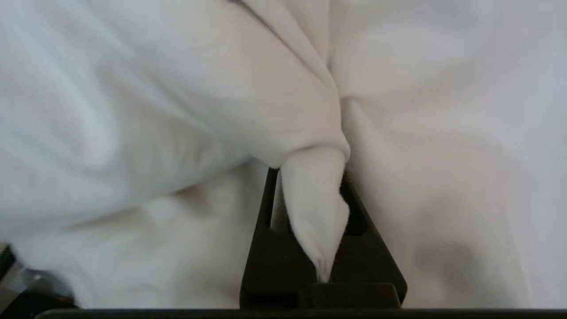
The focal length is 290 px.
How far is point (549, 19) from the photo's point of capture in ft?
0.459

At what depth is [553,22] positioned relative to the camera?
0.140m

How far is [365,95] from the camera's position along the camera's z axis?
0.429ft
